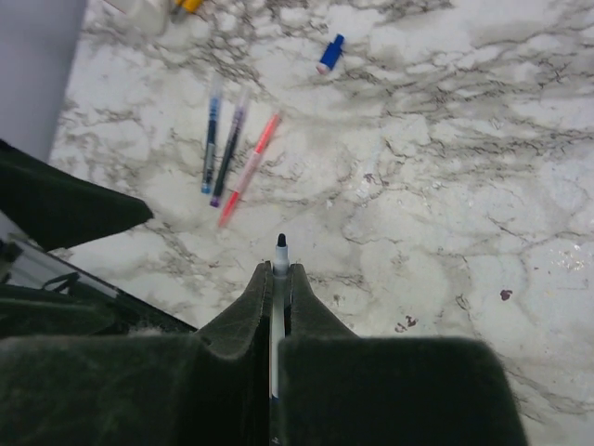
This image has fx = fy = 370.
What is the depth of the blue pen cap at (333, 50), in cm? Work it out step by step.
Real size ≈ 3.3 cm
Endpoints: (326, 65), (342, 35)
Apparent size = √((342 − 326)² + (65 − 35)²) = 34 px
Distance = focal length × real size / apparent size = 370 × 3.3 / 34 = 35.9 cm
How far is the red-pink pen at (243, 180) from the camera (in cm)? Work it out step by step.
Real size ≈ 14.2 cm
Endpoints: (220, 226), (279, 112)
Apparent size = √((279 − 220)² + (226 − 112)²) = 128 px
Distance = focal length × real size / apparent size = 370 × 14.2 / 128 = 41.0 cm
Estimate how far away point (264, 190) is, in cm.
39.4
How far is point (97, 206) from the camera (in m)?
0.201
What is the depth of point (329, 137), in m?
0.366
